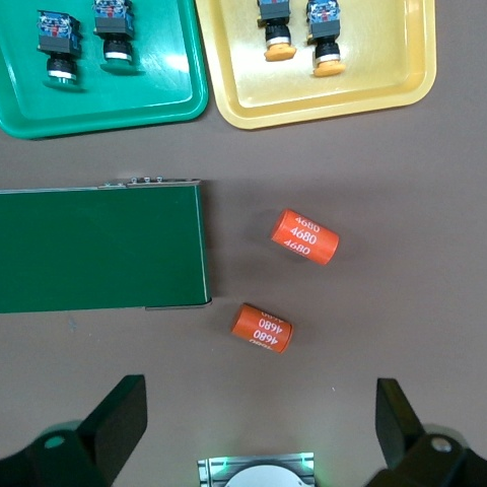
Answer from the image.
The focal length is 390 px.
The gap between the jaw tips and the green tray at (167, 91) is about 16.8 inches.
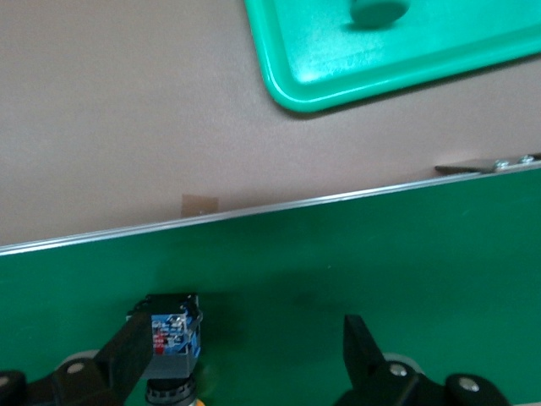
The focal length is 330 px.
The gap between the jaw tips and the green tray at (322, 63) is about 7.4 inches.
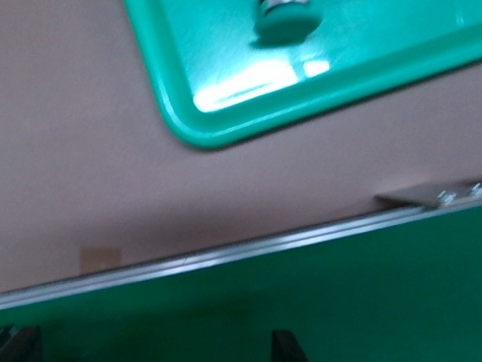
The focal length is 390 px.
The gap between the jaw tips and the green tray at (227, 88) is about 6.4 inches.
